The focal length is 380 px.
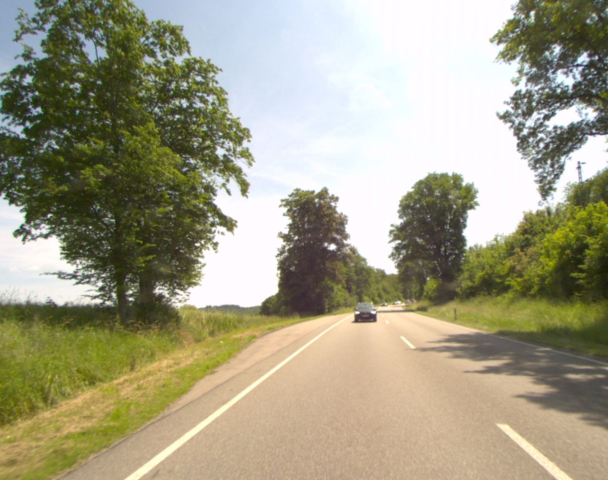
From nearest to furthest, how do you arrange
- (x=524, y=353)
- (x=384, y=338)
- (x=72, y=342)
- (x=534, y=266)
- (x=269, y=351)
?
(x=524, y=353)
(x=72, y=342)
(x=269, y=351)
(x=384, y=338)
(x=534, y=266)

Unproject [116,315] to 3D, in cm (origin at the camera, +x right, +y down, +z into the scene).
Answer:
(-776, 330, 1702)

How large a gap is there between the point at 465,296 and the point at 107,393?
1719 inches

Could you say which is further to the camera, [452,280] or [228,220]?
[452,280]

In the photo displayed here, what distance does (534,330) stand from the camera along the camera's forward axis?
1604 centimetres

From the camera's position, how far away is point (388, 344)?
13.8 metres

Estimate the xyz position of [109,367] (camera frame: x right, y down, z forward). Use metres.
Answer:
(-5.02, 3.38, 10.34)

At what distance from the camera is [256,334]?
67.9 feet

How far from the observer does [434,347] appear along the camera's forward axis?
12.4m

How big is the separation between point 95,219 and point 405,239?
5391 centimetres

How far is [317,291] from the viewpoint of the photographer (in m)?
58.7

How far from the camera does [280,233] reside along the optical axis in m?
68.3

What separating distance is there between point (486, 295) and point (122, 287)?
33289 millimetres

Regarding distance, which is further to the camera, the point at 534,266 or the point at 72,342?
the point at 534,266

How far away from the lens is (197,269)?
854 inches

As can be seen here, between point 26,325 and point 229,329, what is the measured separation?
528 inches

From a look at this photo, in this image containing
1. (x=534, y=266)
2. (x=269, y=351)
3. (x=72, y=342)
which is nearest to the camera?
(x=72, y=342)

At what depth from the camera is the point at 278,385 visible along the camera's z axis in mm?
7582

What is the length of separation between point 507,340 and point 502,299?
19.8 m

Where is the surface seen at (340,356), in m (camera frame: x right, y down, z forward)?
(1.16, 3.59, 11.44)

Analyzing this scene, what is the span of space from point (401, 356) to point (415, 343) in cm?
346

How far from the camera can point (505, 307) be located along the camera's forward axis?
2500 centimetres
